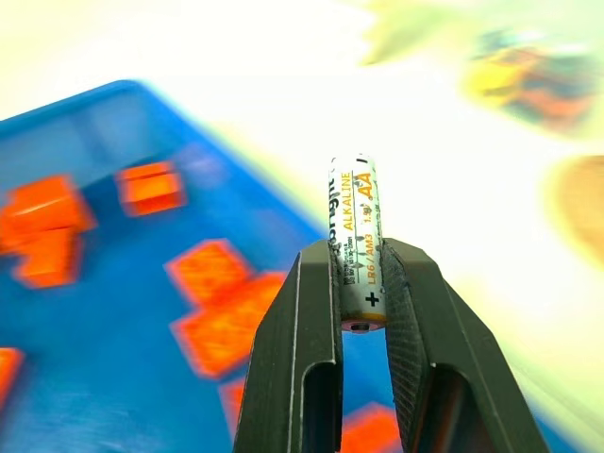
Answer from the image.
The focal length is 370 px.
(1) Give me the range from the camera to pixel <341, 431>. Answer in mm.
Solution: ~63 mm
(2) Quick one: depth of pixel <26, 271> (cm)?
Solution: ~20.4 cm
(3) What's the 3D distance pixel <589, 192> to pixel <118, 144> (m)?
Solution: ~0.342 m
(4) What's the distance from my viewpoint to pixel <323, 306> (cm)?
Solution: ~6.7 cm
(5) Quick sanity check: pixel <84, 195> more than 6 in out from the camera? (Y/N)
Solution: Y
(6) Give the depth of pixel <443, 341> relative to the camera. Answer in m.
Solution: ~0.062 m
